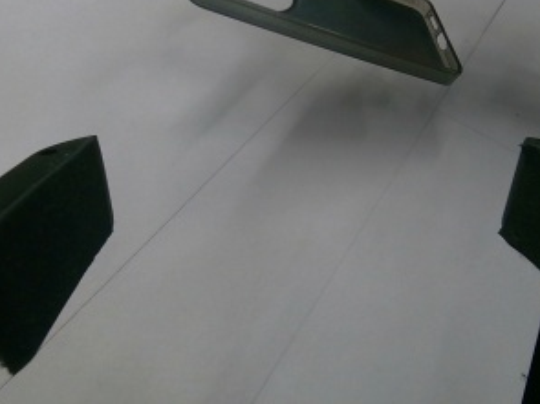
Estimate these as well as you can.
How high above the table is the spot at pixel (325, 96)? 0.0 cm
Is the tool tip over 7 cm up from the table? yes
